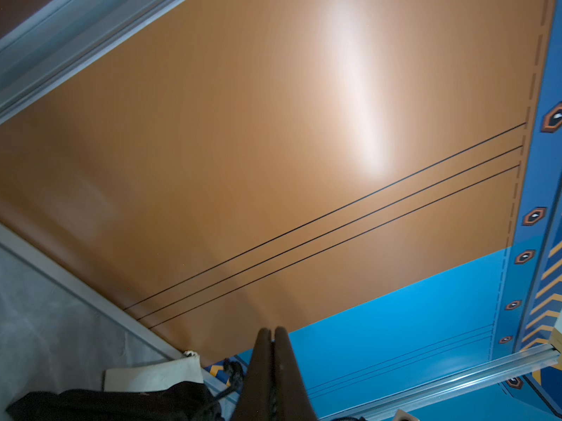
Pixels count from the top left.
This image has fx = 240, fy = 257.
> Along the viewing direction, how far away is the spot at (x=489, y=87)? Report lengths in cm. Digits only.
33.2
> Which object has the greater depth, the spot at (x=145, y=78) or the spot at (x=507, y=187)?
spot at (x=507, y=187)
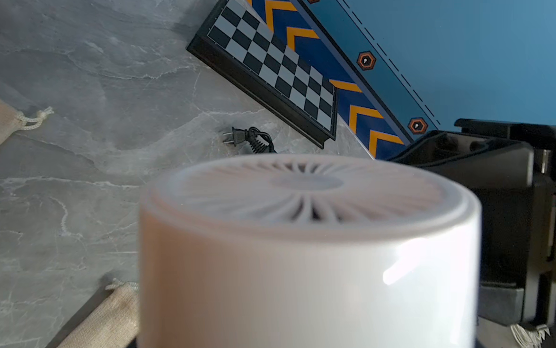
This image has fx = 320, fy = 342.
> Along the viewing direction, how far away is the spot at (x=369, y=4)? Report lengths in cm. Digits only.
65.4
> Which object has the greater depth, the spot at (x=351, y=111) or the spot at (x=69, y=116)?
spot at (x=351, y=111)
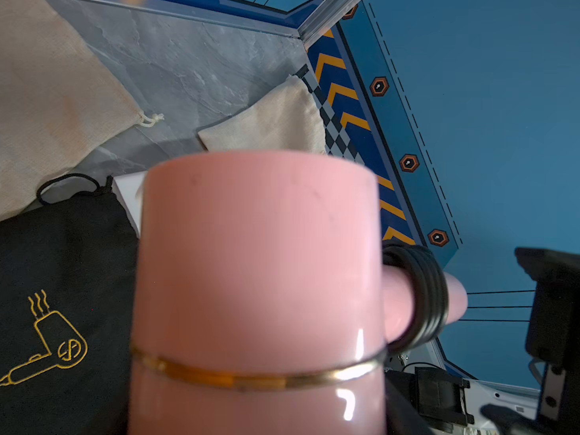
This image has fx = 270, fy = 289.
> Along the viewing direction, how far away is the spot at (x=556, y=411)? Report lengths in cm. Digits only.
20.5
> Which object has the greater depth, the spot at (x=478, y=62) or the spot at (x=455, y=357)?
spot at (x=455, y=357)
